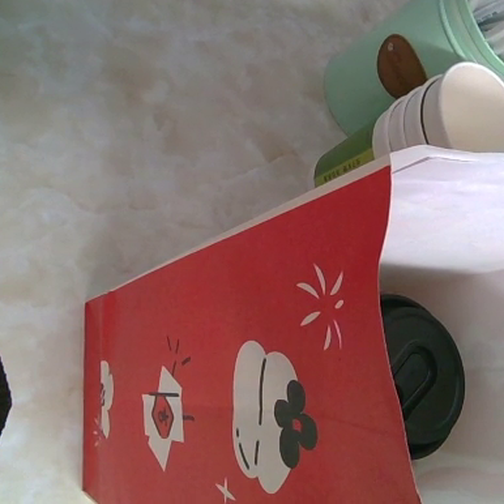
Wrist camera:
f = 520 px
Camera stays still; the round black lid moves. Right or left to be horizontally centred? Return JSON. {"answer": "left"}
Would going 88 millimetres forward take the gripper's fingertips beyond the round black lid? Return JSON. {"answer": false}
